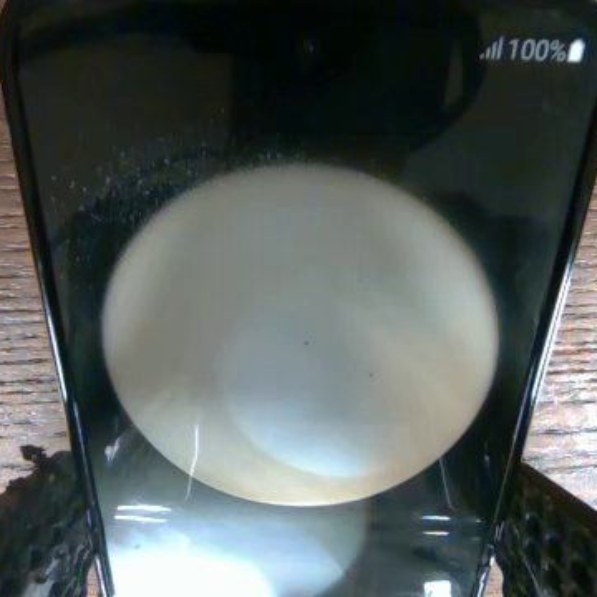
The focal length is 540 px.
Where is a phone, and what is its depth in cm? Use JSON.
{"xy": [198, 108], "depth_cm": 6.4}
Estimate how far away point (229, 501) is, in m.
0.088
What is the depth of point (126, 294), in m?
0.072
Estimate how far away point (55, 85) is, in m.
0.064
